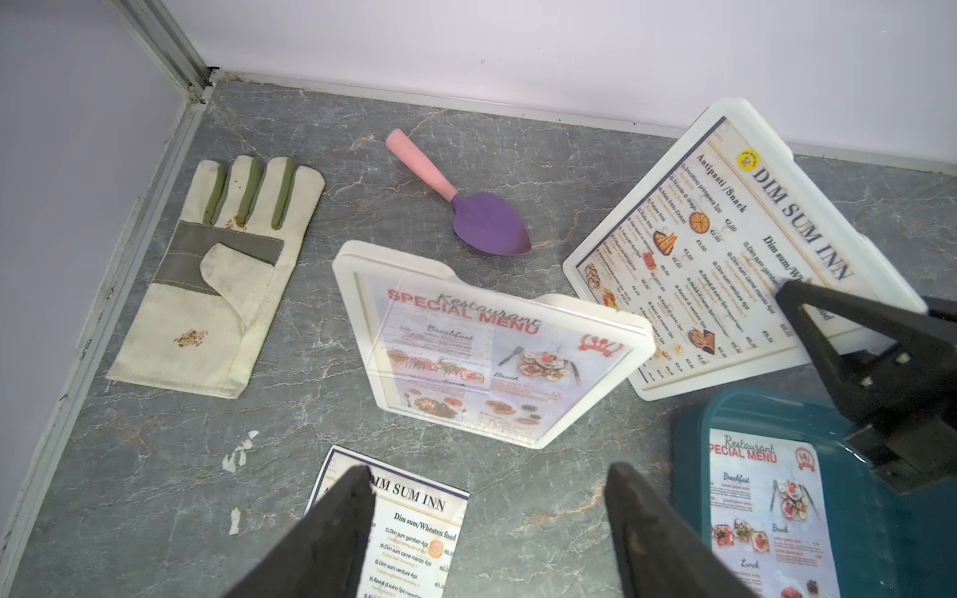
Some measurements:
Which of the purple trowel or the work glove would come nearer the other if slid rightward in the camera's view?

the work glove

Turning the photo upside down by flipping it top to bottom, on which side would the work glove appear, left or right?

left

